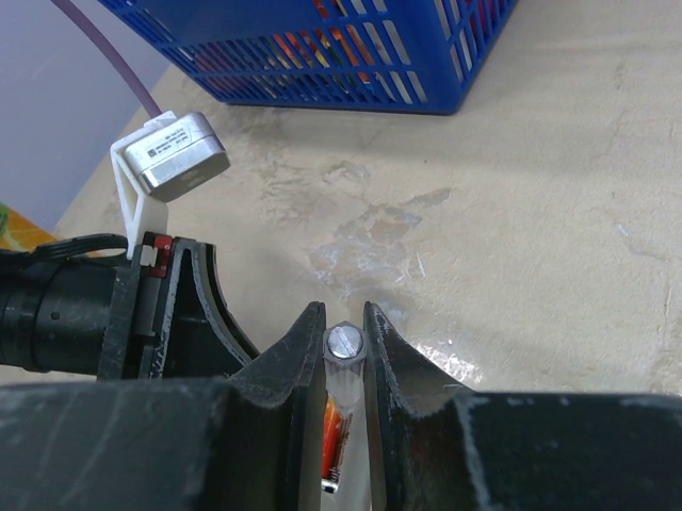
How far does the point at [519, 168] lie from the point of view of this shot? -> 27.2 cm.
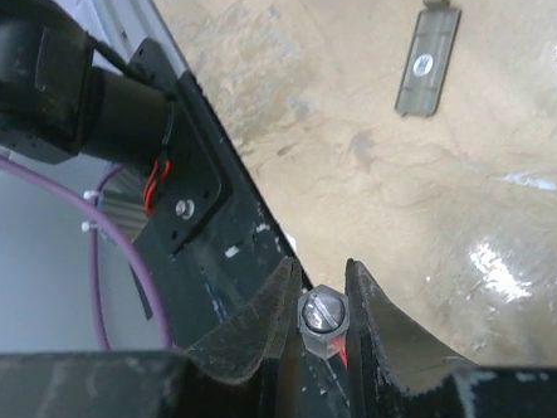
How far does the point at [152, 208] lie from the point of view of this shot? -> 37.8 cm.
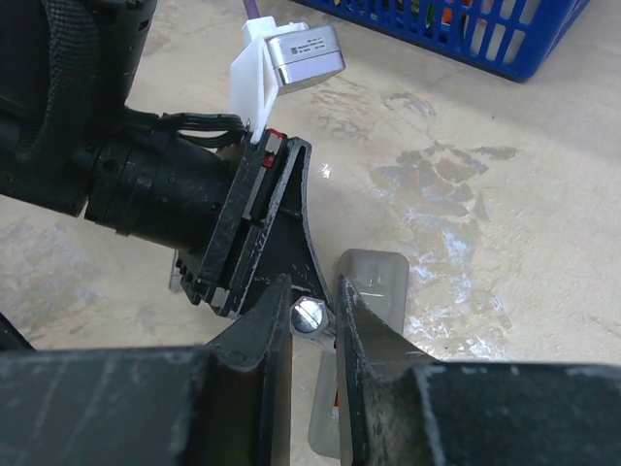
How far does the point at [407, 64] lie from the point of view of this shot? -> 35.6 cm.
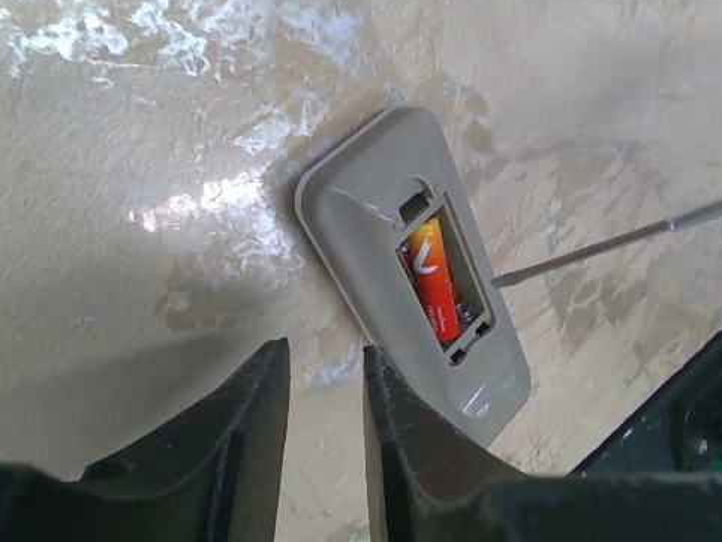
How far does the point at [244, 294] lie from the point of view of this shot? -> 16.2 cm.
